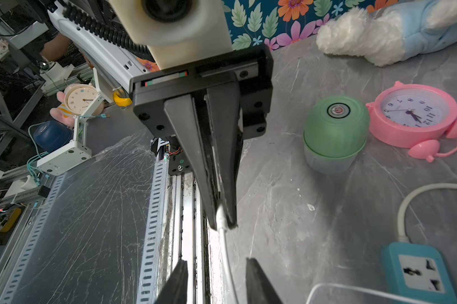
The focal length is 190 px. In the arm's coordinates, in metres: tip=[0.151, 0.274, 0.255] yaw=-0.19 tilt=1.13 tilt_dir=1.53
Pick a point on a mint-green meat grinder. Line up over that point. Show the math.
Mint-green meat grinder: at (336, 130)
Going straight down, the gripper lands at: (261, 298)
Error right in the image ≈ 0.142 m
Error up in the image ≈ 0.176 m
Image right, in the arm's axes = (cos(yaw), sin(yaw)) = (cos(-0.19), sin(-0.19)) = (0.982, -0.189)
Image up, in the arm's axes = (-sin(yaw), cos(yaw)) = (0.189, 0.982)
Move = error right × image right + error up × image up = 0.142 × (0.982, -0.189) + 0.176 × (0.189, 0.982) = (0.173, 0.146) m
Goal = tip + move = (0.151, 0.274) + (0.173, 0.146) = (0.324, 0.420) m
Length of the move = √(0.173² + 0.146²) = 0.226 m
Lined up to begin with (within 0.02 m)? 0.226 ≥ 0.02, so no
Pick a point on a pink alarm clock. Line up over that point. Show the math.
Pink alarm clock: at (415, 112)
Going straight down, the gripper lands at: (261, 298)
Error right in the image ≈ 0.297 m
Error up in the image ≈ 0.236 m
Image right, in the arm's axes = (cos(yaw), sin(yaw)) = (cos(-0.19), sin(-0.19)) = (0.982, -0.189)
Image up, in the arm's axes = (-sin(yaw), cos(yaw)) = (0.189, 0.982)
Move = error right × image right + error up × image up = 0.297 × (0.982, -0.189) + 0.236 × (0.189, 0.982) = (0.336, 0.176) m
Goal = tip + move = (0.151, 0.274) + (0.336, 0.176) = (0.487, 0.450) m
Length of the move = √(0.336² + 0.176²) = 0.379 m
Lined up to begin with (within 0.02 m)? 0.379 ≥ 0.02, so no
